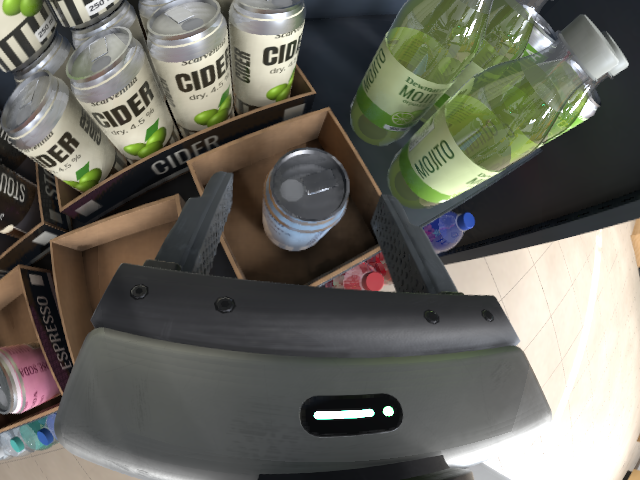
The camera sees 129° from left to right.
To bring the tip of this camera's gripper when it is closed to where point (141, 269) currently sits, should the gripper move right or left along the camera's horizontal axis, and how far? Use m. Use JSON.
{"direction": "left", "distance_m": 0.036}

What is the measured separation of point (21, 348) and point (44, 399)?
4.6 cm

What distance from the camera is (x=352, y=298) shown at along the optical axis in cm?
6.8

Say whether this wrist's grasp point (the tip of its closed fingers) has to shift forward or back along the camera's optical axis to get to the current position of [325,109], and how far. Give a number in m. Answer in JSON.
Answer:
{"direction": "forward", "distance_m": 0.069}

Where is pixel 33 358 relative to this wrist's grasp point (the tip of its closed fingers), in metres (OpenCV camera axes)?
(-0.220, 0.116, -0.024)

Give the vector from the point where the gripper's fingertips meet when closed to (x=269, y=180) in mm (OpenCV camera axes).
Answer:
(-22, -12, 10)

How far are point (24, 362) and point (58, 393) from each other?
0.054m

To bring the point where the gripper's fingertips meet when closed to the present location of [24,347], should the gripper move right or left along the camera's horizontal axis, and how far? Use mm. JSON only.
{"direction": "left", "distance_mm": 233}

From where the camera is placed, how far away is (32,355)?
0.421 ft

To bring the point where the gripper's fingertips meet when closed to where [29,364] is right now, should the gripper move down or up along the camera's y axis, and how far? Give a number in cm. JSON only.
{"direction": "down", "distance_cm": 11.8}

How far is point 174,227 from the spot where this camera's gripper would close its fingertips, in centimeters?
7.5

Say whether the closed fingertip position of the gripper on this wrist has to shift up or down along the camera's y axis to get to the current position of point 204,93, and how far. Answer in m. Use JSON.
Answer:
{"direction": "up", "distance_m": 0.079}

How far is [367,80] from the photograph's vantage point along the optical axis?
0.210 meters

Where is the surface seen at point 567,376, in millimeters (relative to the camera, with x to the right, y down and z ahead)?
(1386, 765, 1022)

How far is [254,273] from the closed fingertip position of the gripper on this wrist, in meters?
0.105

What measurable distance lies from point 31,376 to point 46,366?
0.076 feet

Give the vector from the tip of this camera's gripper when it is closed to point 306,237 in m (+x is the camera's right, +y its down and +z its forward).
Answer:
(-0.001, 0.021, 0.027)

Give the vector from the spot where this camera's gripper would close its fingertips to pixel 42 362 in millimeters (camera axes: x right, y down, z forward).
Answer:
(-218, 122, -16)

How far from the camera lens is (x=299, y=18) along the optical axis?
0.145 meters

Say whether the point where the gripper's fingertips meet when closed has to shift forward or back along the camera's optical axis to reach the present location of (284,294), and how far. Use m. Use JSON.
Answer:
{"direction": "back", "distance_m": 0.087}
